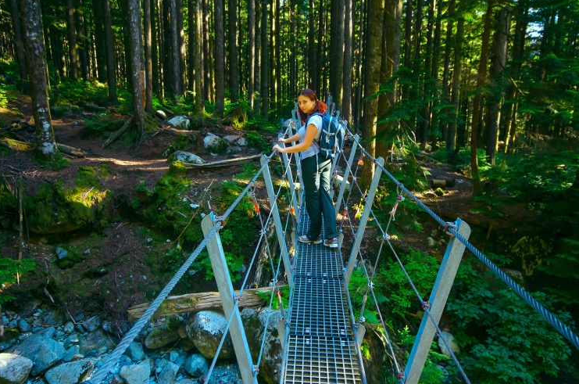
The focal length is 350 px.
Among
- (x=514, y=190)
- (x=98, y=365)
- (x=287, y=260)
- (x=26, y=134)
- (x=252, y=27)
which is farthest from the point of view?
(x=252, y=27)

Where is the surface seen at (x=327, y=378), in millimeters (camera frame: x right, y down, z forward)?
(246, 1240, 2406)

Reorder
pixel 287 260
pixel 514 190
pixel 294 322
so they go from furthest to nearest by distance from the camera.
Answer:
pixel 514 190 > pixel 287 260 > pixel 294 322

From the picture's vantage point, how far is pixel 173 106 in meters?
11.9

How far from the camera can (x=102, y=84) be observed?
55.6 ft

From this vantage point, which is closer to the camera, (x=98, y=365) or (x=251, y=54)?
(x=98, y=365)

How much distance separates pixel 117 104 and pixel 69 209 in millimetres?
7767

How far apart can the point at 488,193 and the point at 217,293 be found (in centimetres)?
504

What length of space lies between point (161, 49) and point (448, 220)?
708 inches

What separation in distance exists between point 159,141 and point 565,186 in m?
8.31

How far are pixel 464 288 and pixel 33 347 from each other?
655 centimetres

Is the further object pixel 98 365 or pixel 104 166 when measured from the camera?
pixel 104 166

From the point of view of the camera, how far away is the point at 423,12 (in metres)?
17.6

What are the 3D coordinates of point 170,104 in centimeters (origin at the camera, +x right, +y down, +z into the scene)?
(-425, -314, 1246)

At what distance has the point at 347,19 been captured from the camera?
11.2 metres

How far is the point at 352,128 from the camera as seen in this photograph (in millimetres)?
12501

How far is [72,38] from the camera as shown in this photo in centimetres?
1361

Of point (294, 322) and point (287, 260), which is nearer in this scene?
point (294, 322)

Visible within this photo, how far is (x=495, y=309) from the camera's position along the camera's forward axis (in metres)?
5.17

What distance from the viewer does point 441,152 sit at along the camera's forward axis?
13.6 meters

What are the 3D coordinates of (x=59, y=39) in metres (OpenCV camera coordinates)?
(-12.51, -8.30, 18.72)

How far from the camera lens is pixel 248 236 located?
6284mm

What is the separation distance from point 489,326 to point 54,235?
23.7ft
